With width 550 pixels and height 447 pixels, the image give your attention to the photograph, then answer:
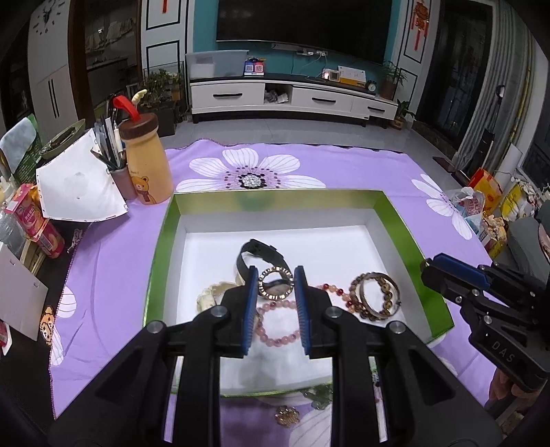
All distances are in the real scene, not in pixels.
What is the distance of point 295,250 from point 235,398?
0.642 ft

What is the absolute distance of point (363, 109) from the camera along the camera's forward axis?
174.3 cm

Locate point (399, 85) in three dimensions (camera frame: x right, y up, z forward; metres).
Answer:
(1.467, 1.558, 1.798)

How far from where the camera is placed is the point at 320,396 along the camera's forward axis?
0.477ft

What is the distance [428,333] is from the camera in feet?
0.53

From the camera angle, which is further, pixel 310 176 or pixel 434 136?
pixel 434 136

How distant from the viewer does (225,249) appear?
0.26 meters

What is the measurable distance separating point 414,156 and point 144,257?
6.957ft

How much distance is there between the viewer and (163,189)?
30.7 cm

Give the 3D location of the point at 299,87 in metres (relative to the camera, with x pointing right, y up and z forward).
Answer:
(0.209, 1.087, 1.520)

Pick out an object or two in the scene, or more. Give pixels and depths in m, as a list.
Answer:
- green box (162, 248): 0.182 m
- black watch (261, 261): 0.256 m

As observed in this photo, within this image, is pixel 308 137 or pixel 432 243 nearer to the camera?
pixel 432 243

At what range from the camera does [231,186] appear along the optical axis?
1.171 ft

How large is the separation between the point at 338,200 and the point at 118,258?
0.31 m

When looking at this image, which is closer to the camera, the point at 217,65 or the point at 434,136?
the point at 217,65

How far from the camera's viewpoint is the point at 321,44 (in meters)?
1.43

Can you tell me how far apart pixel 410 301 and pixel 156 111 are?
1.74 m

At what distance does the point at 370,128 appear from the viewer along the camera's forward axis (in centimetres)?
190.7
